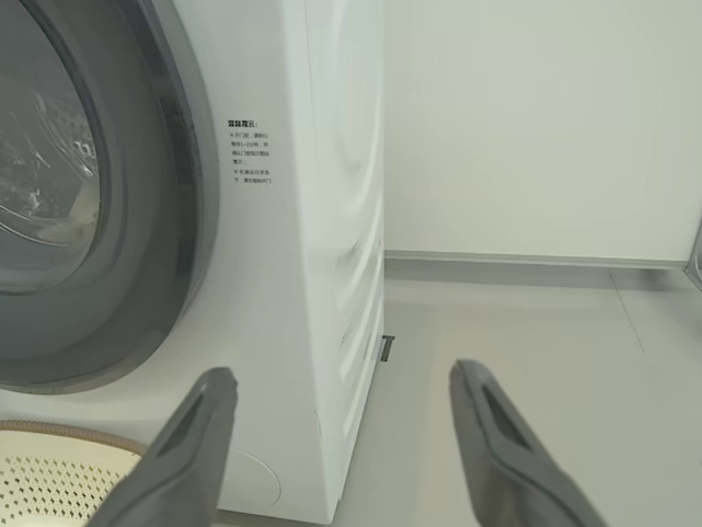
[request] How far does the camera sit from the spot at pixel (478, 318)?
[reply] about 43.1 inches
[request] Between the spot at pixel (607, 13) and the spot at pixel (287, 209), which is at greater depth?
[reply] the spot at pixel (607, 13)
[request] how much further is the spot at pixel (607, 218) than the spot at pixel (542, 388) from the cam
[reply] about 8.5 inches
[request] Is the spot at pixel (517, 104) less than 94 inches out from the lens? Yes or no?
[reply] yes
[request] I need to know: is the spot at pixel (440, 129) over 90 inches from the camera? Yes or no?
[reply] no
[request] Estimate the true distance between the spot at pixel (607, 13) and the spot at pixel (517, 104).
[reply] about 7.5 inches
